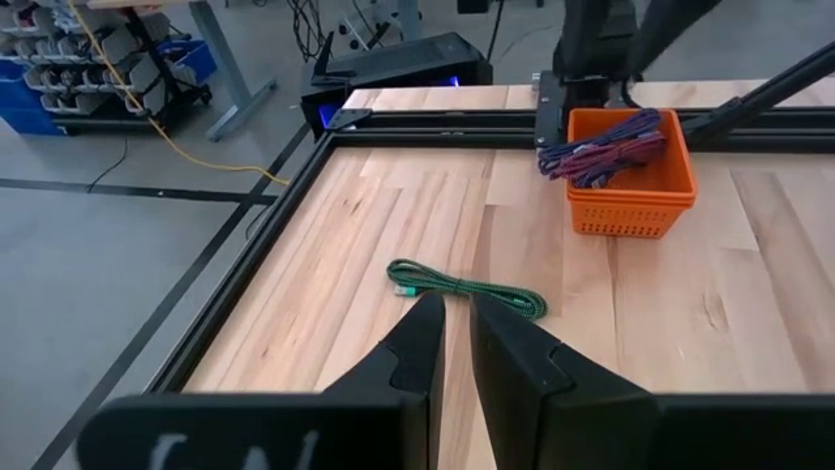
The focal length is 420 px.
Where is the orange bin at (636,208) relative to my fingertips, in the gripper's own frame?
right by 19.8 centimetres / down by 5.7 centimetres / forward by 30.0 centimetres
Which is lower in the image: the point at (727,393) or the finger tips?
the point at (727,393)
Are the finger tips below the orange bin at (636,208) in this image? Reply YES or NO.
YES
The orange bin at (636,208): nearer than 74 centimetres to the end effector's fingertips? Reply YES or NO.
YES
